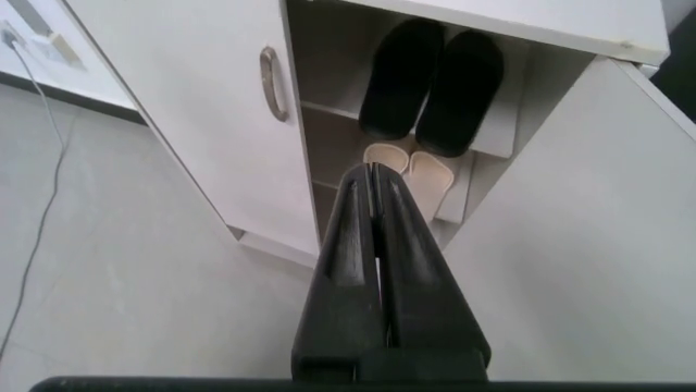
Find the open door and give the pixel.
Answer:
(588, 240)

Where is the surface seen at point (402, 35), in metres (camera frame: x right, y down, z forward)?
(0.087, -0.239, 0.532)

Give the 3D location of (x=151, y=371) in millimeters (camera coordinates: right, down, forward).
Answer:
(-469, 431, 847)

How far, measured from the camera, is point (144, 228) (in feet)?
3.37

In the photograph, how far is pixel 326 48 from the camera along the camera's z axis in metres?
0.57

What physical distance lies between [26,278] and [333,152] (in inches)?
37.30

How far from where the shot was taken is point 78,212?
1.06 m

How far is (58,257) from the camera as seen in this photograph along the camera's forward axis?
3.267ft

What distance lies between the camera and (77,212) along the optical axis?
1.06 metres

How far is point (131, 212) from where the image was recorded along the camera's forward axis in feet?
3.46

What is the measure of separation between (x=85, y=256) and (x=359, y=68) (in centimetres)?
95.1

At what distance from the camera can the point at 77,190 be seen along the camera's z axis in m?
1.11

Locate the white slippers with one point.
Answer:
(437,179)

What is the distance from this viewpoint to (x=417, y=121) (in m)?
0.52
